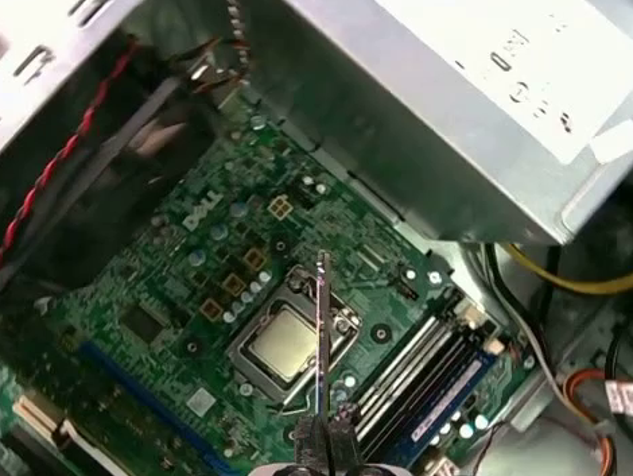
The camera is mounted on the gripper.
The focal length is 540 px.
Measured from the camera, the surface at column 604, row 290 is 26.1 cm away.
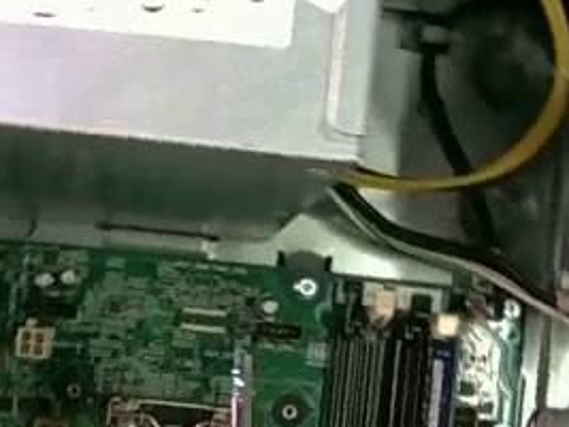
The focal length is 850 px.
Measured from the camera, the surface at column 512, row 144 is 32.4 cm away.
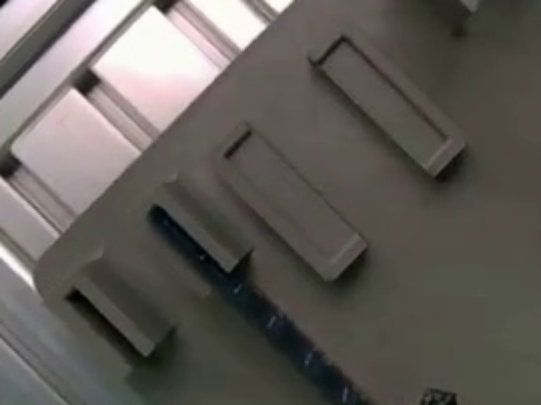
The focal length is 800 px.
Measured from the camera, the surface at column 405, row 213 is 26.4 cm away.
